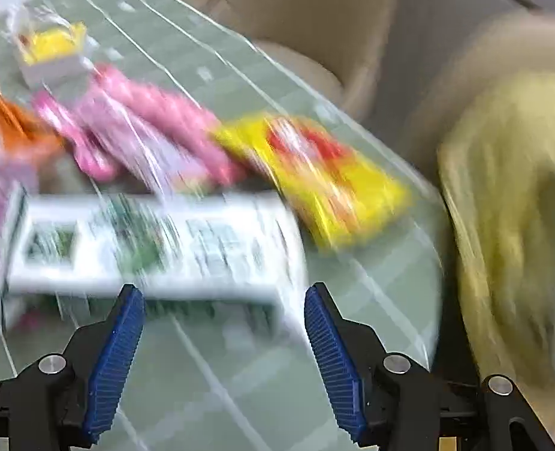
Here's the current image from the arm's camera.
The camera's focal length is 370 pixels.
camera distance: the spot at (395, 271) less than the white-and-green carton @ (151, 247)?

No

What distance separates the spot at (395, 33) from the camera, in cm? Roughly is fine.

85cm

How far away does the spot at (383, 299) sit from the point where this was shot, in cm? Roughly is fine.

21cm

